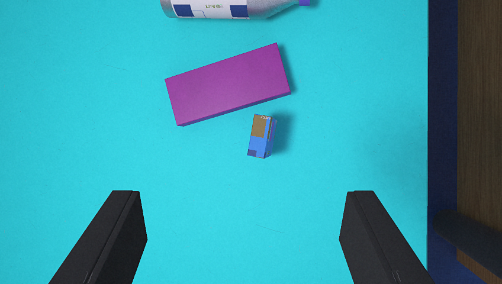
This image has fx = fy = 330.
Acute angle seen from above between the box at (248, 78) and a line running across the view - 16°
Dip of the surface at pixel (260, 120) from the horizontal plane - 0°
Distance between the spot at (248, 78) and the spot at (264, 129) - 4 in
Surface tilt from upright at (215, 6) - 36°
